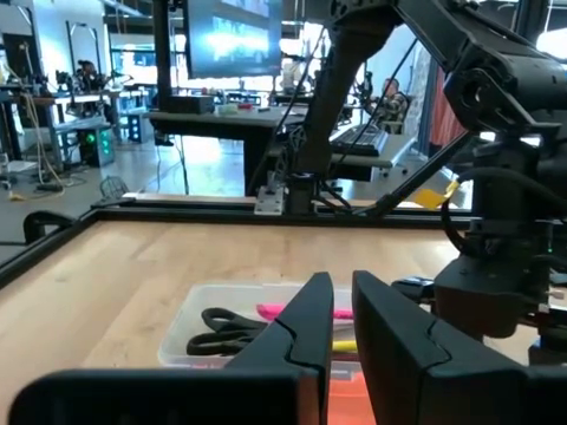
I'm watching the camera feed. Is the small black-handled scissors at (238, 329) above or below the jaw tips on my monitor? Below
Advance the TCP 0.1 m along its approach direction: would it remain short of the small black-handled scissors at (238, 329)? Yep
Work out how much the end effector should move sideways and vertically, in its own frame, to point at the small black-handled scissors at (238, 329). 7.5 cm left / 17.8 cm down
